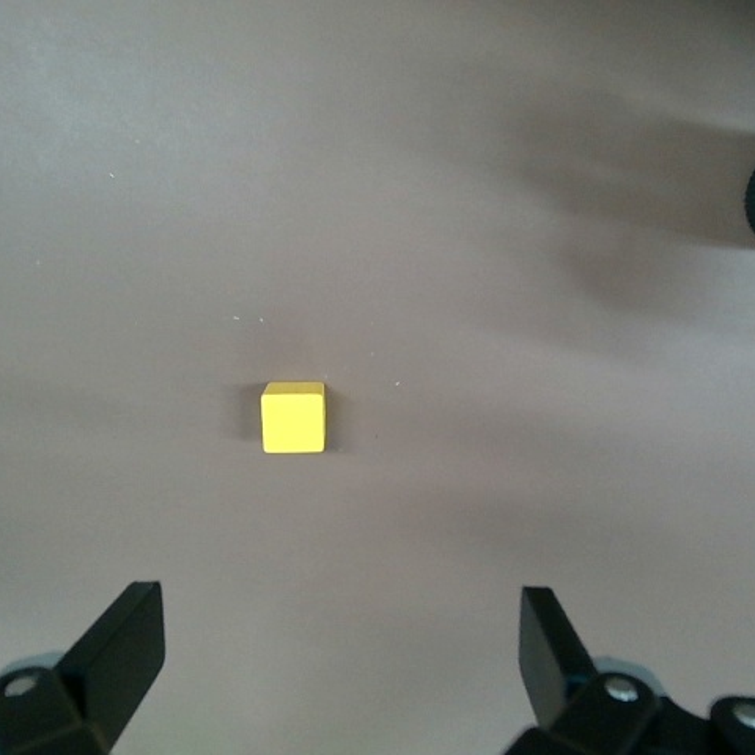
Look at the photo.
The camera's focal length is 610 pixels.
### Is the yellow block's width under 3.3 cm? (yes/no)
No

